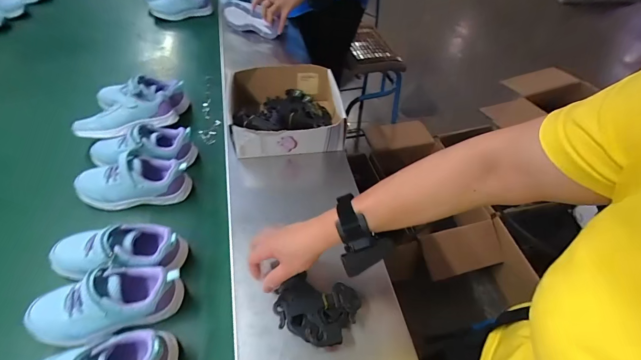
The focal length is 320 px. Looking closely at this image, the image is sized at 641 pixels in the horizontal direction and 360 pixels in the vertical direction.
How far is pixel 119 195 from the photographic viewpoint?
559 mm

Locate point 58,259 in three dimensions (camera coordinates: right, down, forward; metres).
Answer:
(-0.391, 0.120, 0.473)

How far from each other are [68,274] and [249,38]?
81.0 centimetres

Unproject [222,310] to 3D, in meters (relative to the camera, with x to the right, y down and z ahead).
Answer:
(-0.162, 0.215, 0.524)

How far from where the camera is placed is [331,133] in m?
0.609

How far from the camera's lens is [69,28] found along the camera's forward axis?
3.632 ft

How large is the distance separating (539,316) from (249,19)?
39.95 inches

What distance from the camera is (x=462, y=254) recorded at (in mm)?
1077

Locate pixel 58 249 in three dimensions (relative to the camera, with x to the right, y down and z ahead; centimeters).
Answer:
(-39.6, 10.5, 48.0)

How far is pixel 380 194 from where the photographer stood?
14.69 inches

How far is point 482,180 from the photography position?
12.94 inches

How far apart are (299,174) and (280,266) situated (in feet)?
0.928

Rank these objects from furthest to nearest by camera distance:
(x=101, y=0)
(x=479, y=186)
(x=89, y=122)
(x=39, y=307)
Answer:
(x=101, y=0) > (x=89, y=122) > (x=39, y=307) > (x=479, y=186)

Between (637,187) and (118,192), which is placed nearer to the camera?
(637,187)

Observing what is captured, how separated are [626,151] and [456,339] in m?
0.858

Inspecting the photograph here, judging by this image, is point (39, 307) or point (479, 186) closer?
point (479, 186)

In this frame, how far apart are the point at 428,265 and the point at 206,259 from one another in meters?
0.806

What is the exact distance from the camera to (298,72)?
728mm

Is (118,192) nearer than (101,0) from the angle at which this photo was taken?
Yes

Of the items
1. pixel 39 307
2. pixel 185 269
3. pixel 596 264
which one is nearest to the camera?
pixel 596 264

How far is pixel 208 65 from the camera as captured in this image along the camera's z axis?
913mm

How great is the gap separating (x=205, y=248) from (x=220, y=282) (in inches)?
2.58

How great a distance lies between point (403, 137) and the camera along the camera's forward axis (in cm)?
146.0
